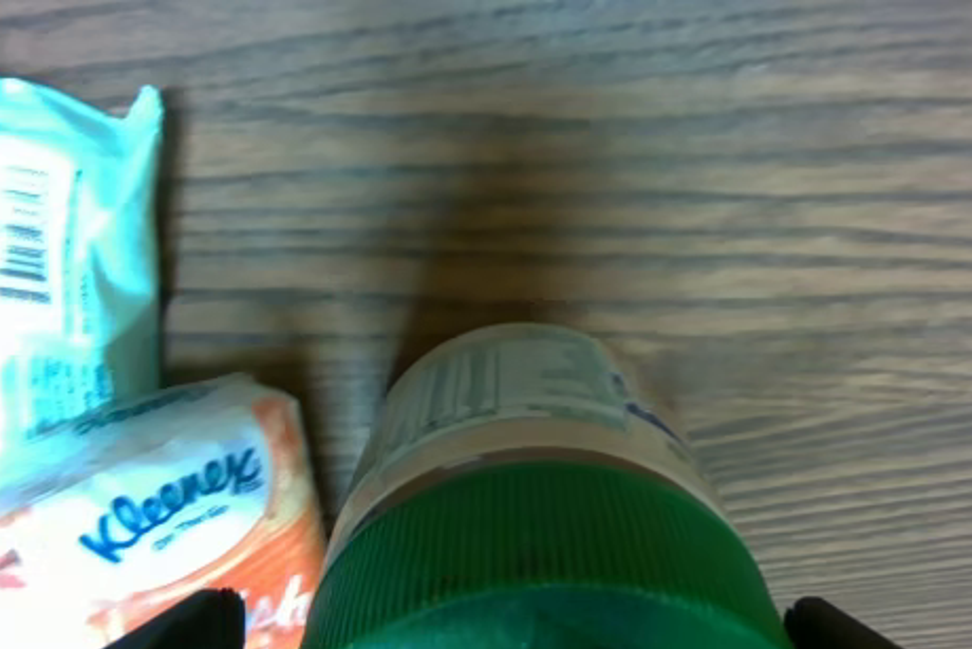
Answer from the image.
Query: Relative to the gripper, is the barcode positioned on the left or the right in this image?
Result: Left.
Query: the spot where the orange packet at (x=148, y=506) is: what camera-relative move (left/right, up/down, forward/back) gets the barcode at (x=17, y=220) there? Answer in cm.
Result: Right 2.4 cm; down 4.8 cm; back 0.3 cm.
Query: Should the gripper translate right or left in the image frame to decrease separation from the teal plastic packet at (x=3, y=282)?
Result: Left.
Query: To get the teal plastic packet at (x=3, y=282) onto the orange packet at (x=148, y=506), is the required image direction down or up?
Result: Down.
